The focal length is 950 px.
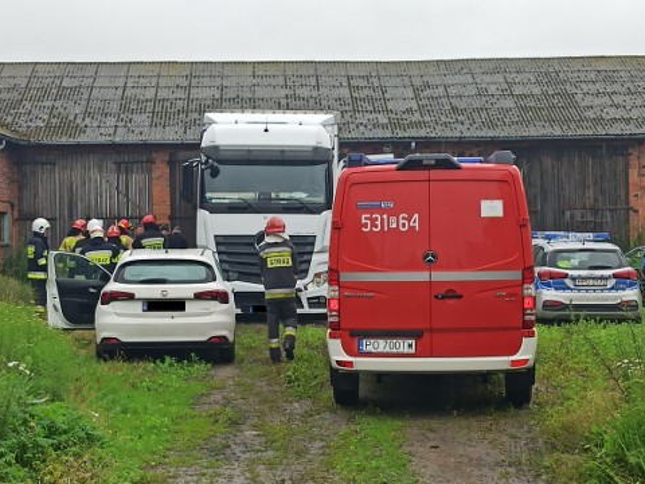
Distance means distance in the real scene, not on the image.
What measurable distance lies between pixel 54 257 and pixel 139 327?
1842mm

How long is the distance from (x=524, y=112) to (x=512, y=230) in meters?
18.7

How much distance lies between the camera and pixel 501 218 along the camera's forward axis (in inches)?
336

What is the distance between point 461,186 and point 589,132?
1779 cm

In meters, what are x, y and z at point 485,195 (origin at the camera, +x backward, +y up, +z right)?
(-8.55, 0.42, 1.48)

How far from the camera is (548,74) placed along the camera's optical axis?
95.9 feet

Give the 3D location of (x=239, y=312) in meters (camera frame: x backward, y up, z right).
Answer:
(-15.93, -1.18, -1.38)

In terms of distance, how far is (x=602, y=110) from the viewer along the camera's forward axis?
26.5m

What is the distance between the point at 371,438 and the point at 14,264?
17.0 metres

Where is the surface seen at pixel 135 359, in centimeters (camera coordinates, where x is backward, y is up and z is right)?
(-1216, -149, -238)

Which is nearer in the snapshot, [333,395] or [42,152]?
[333,395]

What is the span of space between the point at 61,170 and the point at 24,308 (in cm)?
1243

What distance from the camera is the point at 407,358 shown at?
8579mm

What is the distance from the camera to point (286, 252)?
12.4 m

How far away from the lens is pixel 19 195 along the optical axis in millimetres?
25232

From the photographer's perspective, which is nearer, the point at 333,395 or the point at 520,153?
the point at 333,395

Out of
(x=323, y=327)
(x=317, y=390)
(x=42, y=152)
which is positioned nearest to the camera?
(x=317, y=390)

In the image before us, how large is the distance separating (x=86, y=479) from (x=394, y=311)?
129 inches

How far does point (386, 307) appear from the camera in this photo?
8.63 metres

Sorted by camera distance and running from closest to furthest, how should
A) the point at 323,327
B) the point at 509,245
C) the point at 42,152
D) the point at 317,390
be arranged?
the point at 509,245 → the point at 317,390 → the point at 323,327 → the point at 42,152

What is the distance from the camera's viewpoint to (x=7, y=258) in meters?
23.2

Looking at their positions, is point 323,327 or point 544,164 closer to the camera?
point 323,327

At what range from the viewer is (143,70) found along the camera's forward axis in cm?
2947
